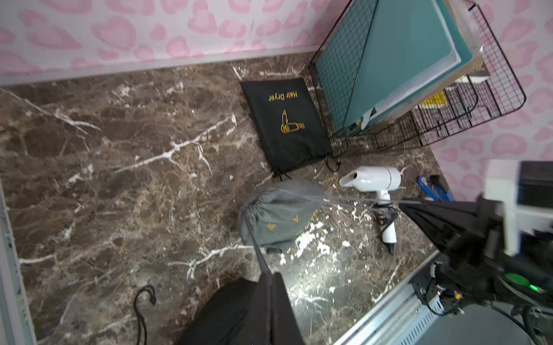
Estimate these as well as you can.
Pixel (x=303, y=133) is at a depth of 54 cm.
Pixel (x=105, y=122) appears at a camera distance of 40 cm.
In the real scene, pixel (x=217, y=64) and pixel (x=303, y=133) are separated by 29 cm, point to point.
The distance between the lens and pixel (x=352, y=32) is 46 cm.
